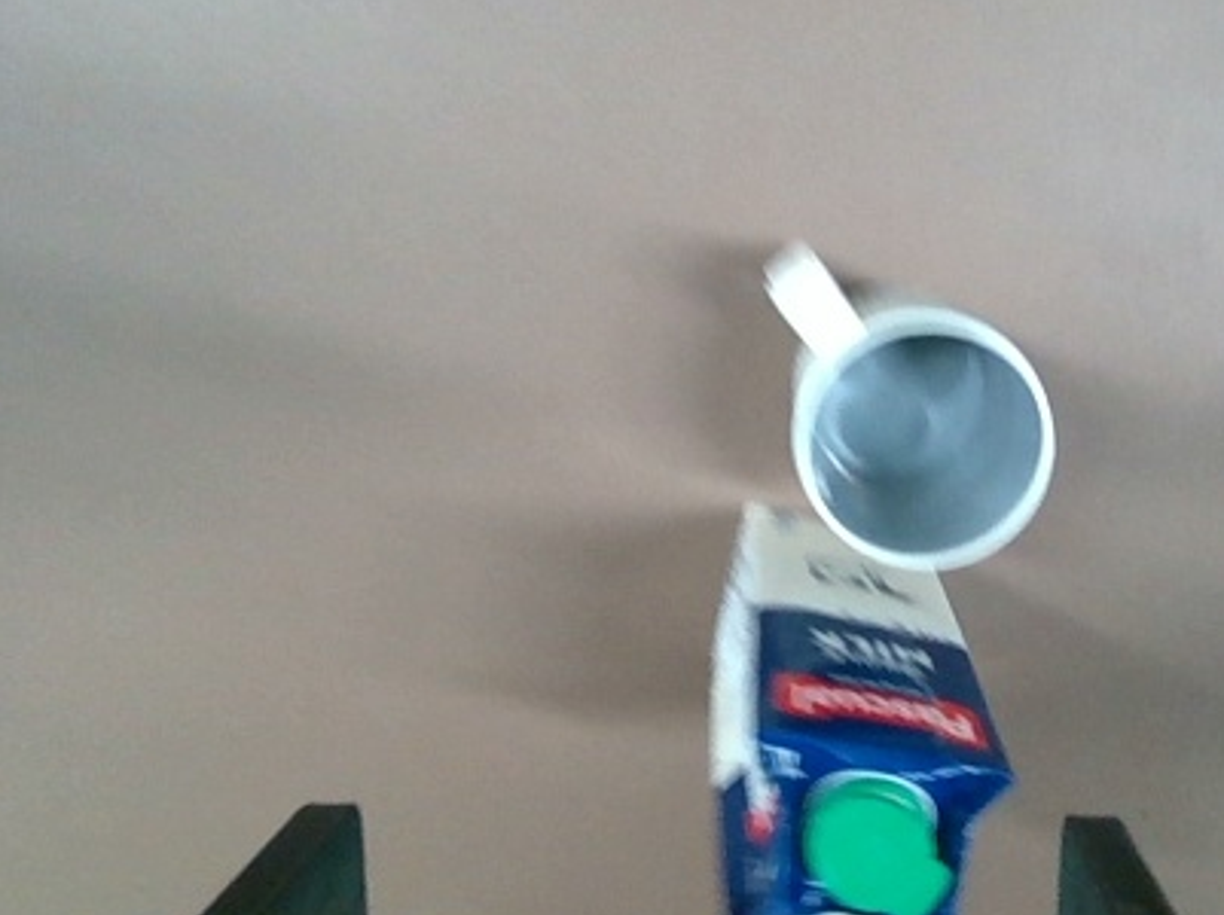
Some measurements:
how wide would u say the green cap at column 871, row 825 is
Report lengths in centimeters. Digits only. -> 3.4
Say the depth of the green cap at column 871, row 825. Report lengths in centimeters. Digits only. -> 29.9
